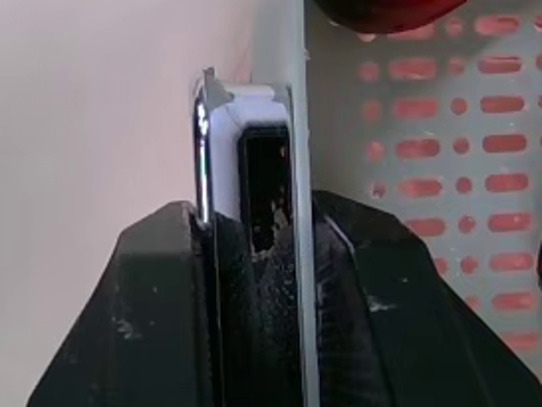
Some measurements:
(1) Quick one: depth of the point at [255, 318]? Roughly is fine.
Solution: Approximately 8 centimetres.
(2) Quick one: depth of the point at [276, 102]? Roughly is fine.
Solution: Approximately 8 centimetres.
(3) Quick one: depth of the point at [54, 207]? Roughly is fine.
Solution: Approximately 22 centimetres.
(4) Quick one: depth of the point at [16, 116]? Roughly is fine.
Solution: Approximately 22 centimetres.
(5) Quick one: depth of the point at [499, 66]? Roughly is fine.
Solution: Approximately 16 centimetres.
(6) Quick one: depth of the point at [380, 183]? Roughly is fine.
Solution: Approximately 15 centimetres.
